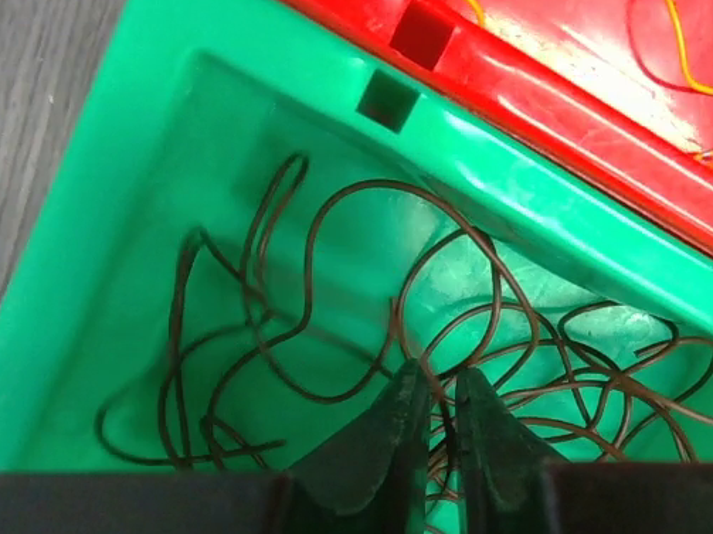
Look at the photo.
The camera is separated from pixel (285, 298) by seventeen centimetres.
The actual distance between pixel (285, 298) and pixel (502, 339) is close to six centimetres.
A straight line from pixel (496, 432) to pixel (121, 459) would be eleven centimetres long.
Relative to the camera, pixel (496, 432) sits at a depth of ten centimetres.
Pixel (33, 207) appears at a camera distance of seventeen centimetres.
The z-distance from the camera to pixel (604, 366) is seventeen centimetres.
